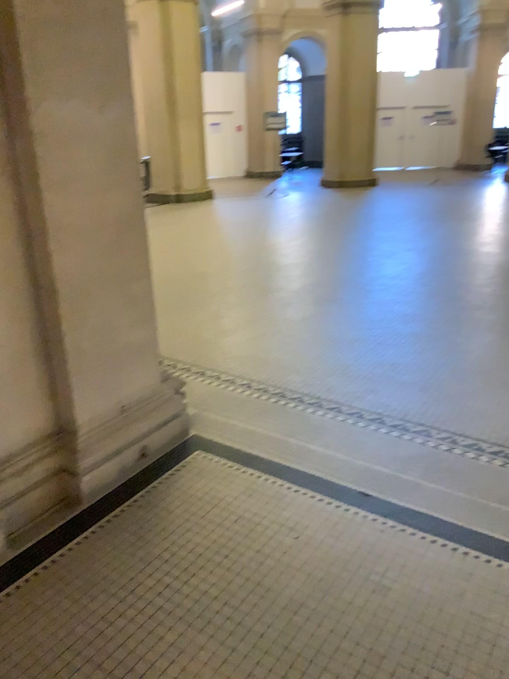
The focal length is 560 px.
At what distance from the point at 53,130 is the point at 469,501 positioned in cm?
229

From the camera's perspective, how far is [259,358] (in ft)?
13.1

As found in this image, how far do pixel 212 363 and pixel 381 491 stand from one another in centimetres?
172

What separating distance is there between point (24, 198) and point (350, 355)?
252 cm

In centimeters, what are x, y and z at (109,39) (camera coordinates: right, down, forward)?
(-59, -118, 228)

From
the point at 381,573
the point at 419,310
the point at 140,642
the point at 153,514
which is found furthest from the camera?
the point at 419,310

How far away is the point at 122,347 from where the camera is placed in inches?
105

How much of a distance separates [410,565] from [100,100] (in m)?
2.19

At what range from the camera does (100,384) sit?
2.59 meters

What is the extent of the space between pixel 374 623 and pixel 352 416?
1.45 m

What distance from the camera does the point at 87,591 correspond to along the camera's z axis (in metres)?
2.00

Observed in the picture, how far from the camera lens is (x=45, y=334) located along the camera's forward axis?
2.36 metres

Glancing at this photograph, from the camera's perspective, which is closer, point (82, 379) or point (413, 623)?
point (413, 623)

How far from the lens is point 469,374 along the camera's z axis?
12.0 feet

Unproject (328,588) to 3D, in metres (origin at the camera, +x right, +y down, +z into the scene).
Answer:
(0.27, 0.90, 1.98)

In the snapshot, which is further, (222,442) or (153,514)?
(222,442)

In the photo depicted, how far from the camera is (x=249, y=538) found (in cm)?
224

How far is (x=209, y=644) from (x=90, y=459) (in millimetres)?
1047

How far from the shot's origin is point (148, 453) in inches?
109

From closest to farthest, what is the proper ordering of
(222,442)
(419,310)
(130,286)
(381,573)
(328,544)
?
1. (381,573)
2. (328,544)
3. (130,286)
4. (222,442)
5. (419,310)

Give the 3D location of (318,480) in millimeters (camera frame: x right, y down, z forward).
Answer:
(301, 688, 2619)

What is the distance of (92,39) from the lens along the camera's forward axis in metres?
2.23
